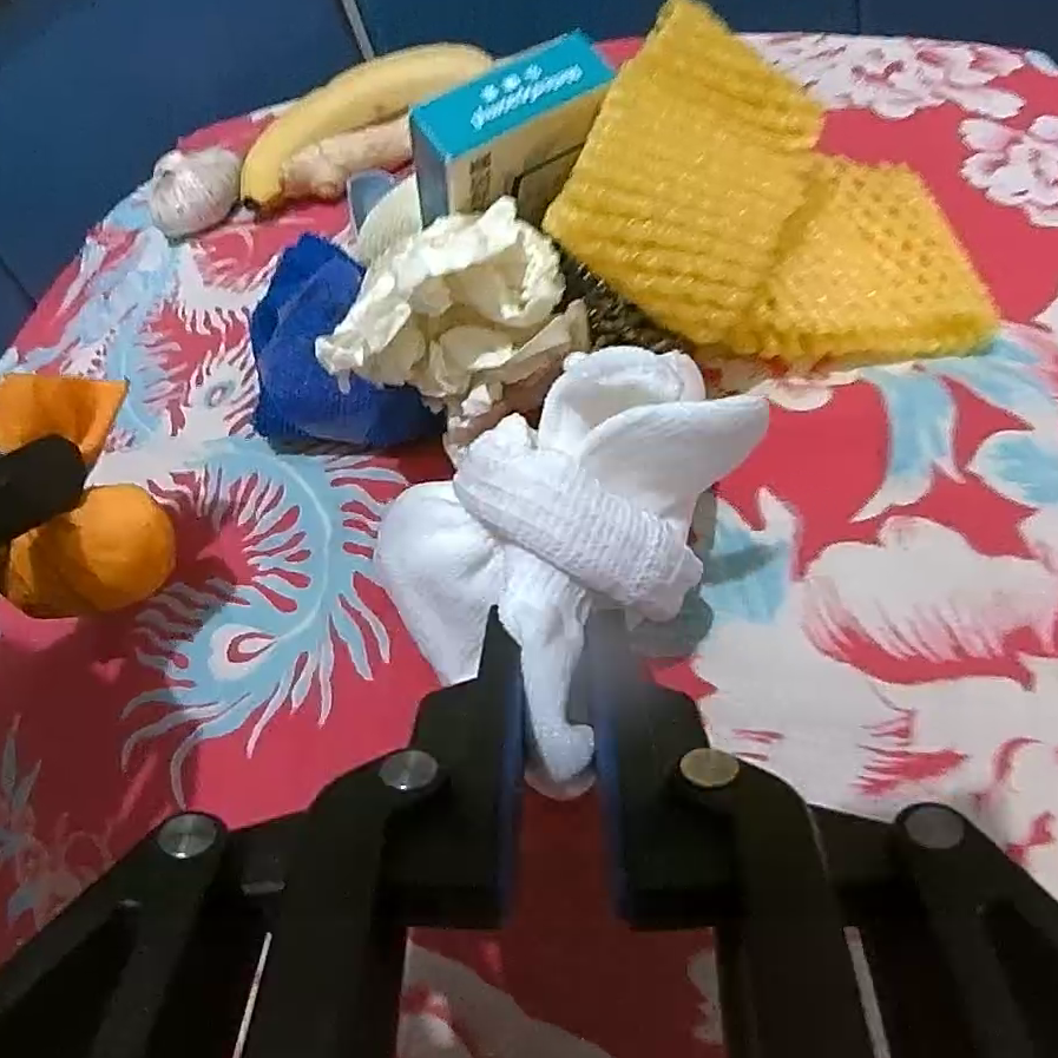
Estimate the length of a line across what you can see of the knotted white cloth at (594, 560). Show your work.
True size ≈ 4.6 cm
Edge pixels: (452, 482), (678, 607)
Size in pixels = √((678 − 452)² + (607 − 482)²) = 258 px
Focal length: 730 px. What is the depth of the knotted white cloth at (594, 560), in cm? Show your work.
Depth = focal length × true size ÷ size in pixels = 730 × 4.6 ÷ 258 = 13.0 cm
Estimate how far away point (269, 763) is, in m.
0.151
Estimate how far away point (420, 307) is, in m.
0.156
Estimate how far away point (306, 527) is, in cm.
19.4
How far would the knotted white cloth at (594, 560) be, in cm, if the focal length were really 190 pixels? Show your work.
Depth = focal length × true size ÷ size in pixels = 190 × 4.6 ÷ 258 = 3.4 cm
